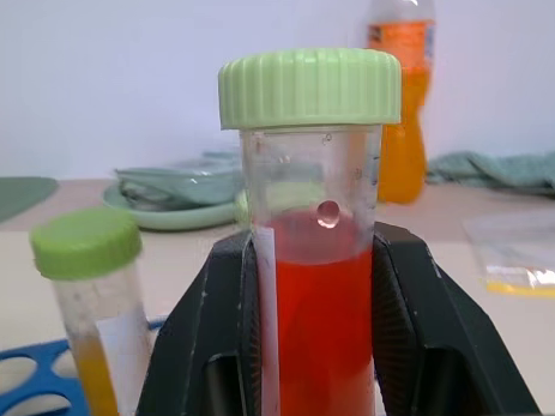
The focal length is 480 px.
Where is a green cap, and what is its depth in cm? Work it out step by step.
Position in the image: (91, 242)
Opposite edges: (34, 257), (138, 231)
Apparent size = √((138 - 34)² + (257 - 231)²) = 107 px
Actual size ≈ 3.2 cm
Distance = focal length · actual size / apparent size = 480 · 3.2 / 107 = 14.4 cm
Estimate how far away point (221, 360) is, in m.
0.065
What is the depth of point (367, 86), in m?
0.074
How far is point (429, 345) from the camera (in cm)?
6.5
